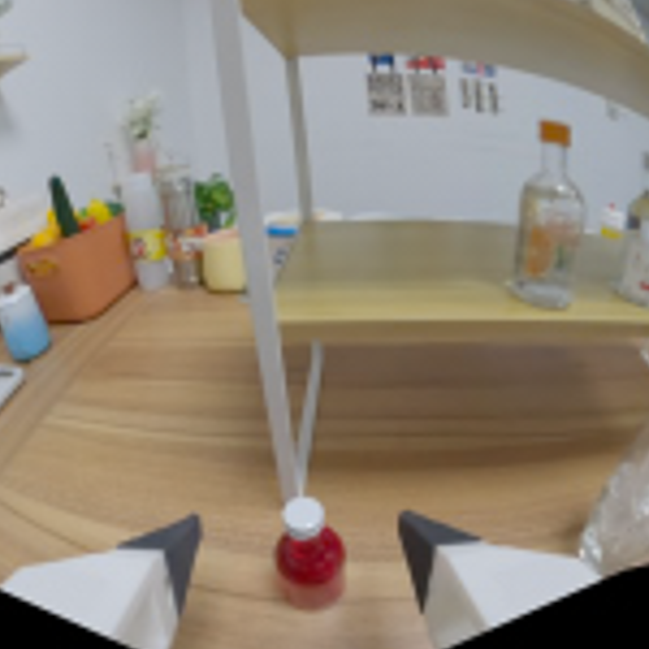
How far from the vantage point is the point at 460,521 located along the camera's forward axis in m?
0.236

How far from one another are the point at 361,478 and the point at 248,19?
32.3cm

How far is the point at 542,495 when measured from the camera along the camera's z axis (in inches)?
9.56

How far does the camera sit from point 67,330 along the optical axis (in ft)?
1.742

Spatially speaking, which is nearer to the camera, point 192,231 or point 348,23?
point 348,23

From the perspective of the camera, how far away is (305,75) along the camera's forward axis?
160.3cm

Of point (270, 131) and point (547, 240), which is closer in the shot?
point (547, 240)

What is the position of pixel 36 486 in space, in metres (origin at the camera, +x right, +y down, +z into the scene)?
(-0.267, 0.152, 0.253)

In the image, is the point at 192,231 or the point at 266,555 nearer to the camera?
the point at 266,555

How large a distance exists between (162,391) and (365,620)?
0.313 m

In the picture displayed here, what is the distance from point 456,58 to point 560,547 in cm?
39.6

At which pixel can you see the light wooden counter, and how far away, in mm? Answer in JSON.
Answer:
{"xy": [456, 447], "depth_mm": 301}

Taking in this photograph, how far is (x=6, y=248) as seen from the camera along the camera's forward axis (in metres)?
0.485

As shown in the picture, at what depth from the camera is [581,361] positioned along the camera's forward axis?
0.395 metres

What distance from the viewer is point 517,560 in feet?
0.246

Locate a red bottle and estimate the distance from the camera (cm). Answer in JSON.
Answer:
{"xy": [309, 560], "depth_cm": 15.7}

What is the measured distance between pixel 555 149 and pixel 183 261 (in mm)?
579

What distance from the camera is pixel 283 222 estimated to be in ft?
1.849

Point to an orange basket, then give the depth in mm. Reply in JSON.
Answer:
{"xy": [80, 270], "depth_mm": 504}

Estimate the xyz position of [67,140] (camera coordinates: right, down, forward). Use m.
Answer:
(-0.763, -0.579, 0.848)
